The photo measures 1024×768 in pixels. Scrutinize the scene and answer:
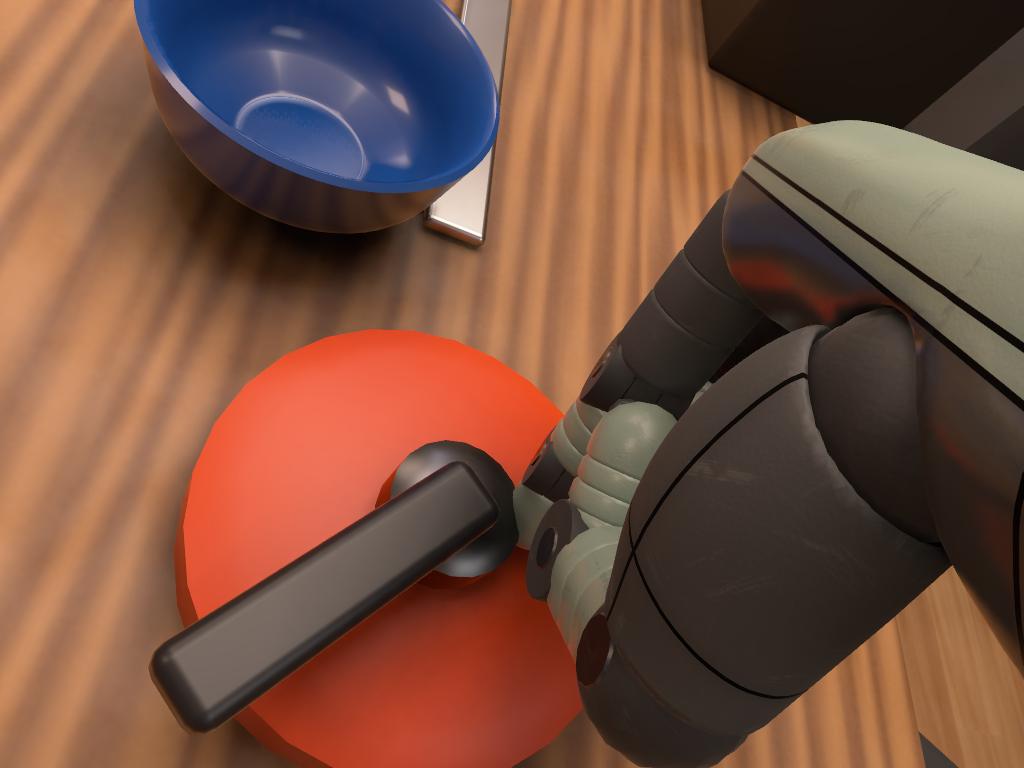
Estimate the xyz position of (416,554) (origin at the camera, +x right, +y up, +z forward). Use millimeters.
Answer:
(-20, -36, 163)

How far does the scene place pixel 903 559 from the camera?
87 mm

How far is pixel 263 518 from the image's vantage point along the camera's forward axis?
18.2 centimetres

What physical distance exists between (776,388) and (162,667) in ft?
0.367

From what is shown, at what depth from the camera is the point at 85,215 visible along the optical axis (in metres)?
0.225

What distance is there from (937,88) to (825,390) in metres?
0.440

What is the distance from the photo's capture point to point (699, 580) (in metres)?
0.097

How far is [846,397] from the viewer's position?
0.283ft

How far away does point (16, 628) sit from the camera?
0.172 m

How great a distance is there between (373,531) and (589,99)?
277mm

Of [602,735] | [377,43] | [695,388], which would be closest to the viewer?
[602,735]

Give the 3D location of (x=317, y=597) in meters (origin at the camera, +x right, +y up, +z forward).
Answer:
(-0.038, -0.041, 0.150)

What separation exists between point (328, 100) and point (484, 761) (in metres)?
0.223

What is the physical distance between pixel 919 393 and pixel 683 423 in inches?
1.23

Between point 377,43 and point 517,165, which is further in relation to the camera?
point 517,165

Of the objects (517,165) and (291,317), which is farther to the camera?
(517,165)

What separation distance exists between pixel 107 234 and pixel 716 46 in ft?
1.133

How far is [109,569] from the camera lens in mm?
186

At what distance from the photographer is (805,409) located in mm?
88

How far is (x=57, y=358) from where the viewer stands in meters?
0.203

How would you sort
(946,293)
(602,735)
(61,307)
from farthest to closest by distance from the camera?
(61,307), (602,735), (946,293)

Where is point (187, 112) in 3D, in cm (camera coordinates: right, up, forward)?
(-8.5, 7.1, 20.1)

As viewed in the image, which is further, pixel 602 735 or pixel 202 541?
pixel 202 541
